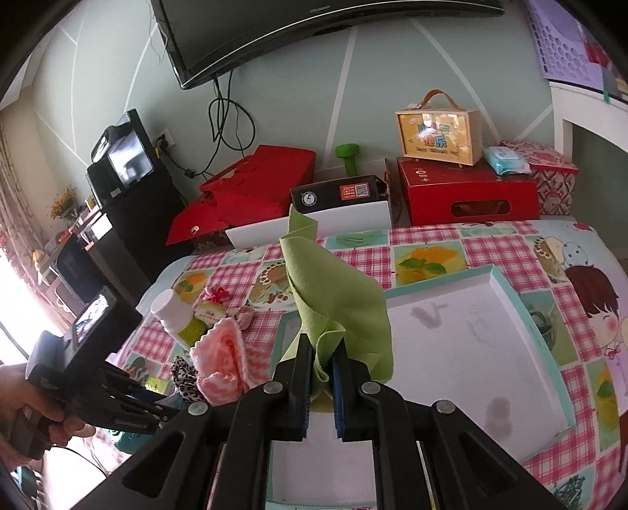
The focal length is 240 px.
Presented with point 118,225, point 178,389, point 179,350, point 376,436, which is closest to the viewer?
point 376,436

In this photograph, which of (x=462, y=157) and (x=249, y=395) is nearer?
(x=249, y=395)

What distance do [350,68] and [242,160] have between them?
435 millimetres

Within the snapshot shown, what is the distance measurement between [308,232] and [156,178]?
0.89 meters

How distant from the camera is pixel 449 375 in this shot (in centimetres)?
19.7

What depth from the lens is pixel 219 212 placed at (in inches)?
23.62

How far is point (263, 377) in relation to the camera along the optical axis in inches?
9.75

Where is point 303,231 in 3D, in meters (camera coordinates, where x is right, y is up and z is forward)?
(-0.006, 0.013, 0.138)

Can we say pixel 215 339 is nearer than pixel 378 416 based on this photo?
No

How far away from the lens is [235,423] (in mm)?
55

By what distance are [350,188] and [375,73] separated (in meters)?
0.40

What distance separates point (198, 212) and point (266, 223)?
0.32m

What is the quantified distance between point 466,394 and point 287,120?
0.80 metres

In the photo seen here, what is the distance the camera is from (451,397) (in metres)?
0.18

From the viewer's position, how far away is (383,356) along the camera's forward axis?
120mm

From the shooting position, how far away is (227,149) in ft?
2.56

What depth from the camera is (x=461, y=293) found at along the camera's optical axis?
0.27 metres

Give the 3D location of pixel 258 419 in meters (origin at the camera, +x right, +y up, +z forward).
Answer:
(-0.017, -0.048, 0.058)

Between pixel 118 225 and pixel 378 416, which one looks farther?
pixel 118 225

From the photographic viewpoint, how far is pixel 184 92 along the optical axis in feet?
2.17

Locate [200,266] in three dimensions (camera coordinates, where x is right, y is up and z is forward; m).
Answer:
(-0.281, -0.023, 0.559)

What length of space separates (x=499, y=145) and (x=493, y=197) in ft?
1.01

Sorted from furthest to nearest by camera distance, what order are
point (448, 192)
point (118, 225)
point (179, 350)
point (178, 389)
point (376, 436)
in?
point (118, 225) → point (448, 192) → point (179, 350) → point (178, 389) → point (376, 436)
